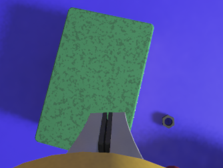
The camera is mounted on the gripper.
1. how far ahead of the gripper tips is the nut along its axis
roughly 6.1 centimeters
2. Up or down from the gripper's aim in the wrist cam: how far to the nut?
3.7 centimeters down
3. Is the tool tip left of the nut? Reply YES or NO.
YES
